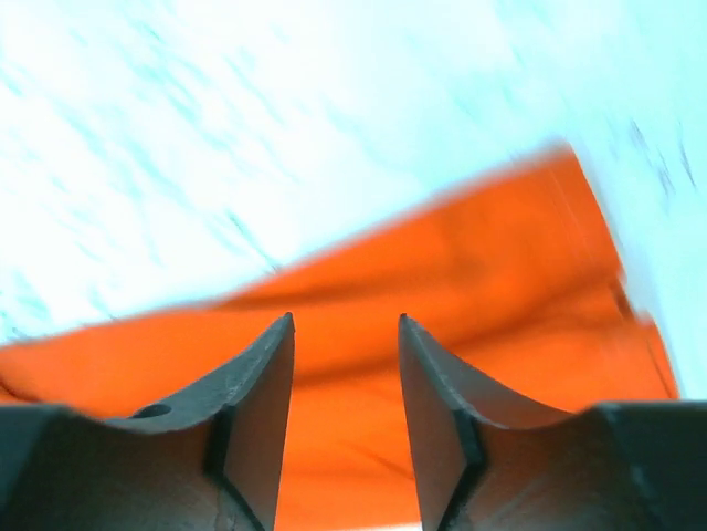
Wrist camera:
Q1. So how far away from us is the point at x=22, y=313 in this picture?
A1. 372 mm.

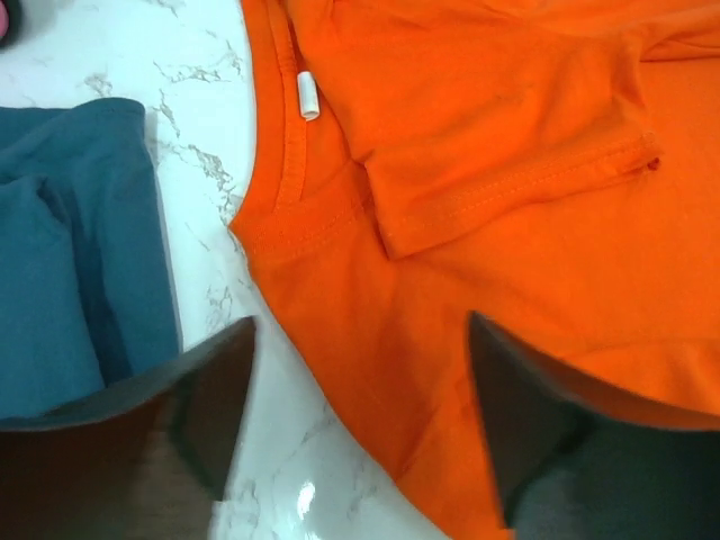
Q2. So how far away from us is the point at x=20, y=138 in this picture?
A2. 221 mm.

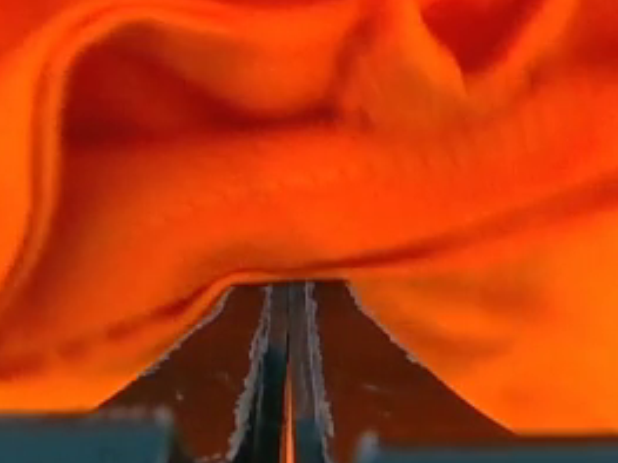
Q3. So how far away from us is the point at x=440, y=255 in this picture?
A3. 151 mm.

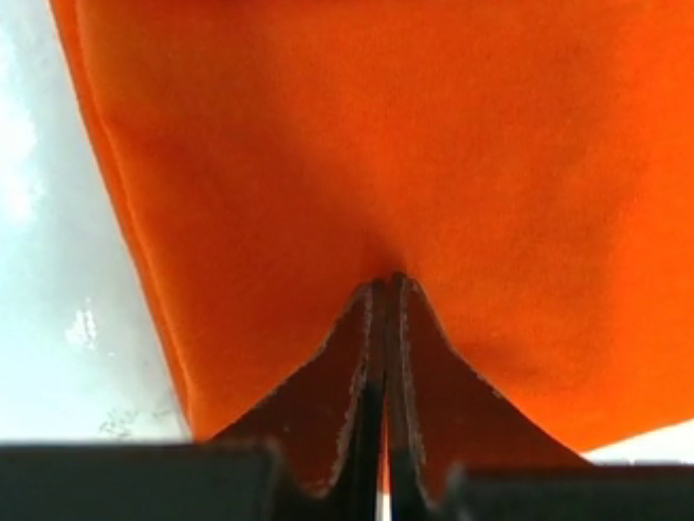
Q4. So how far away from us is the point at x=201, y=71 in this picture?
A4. 136 mm.

